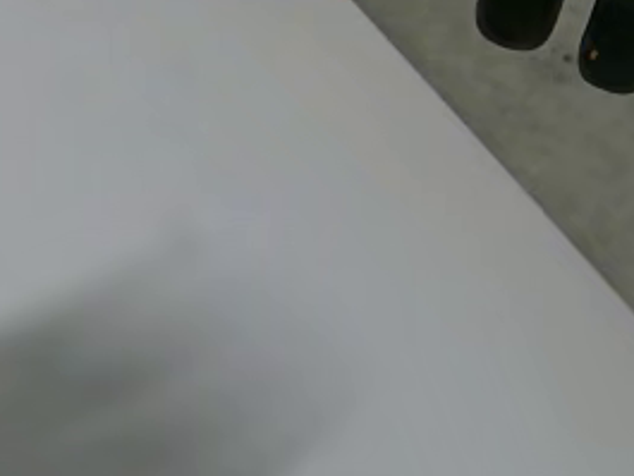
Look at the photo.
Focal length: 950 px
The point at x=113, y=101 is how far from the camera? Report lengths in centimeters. 45.2 centimeters.
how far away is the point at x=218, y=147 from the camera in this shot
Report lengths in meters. Close to 0.479 meters.
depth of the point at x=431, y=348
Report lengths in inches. Roughly 19.0 inches.
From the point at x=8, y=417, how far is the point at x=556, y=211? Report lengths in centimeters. It's about 44.0 centimeters.
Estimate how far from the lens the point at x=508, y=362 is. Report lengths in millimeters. Roughly 513 millimeters.
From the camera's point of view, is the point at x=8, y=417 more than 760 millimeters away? No
